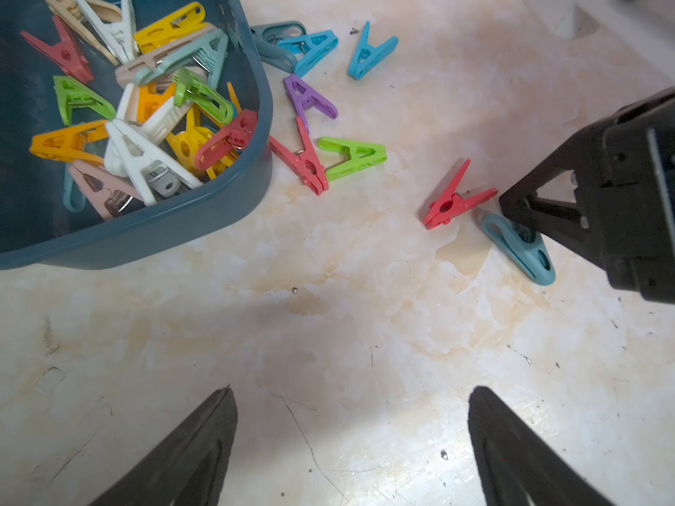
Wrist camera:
Distance, the clothespins at 142,150 to the teal clothespin at 519,251, in centimetres?
23.4 centimetres
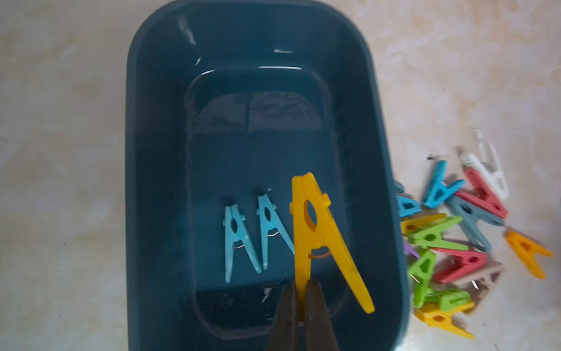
Distance, the storage box at 152,185 to pixel 310,150, in centimetres?
12.5 centimetres
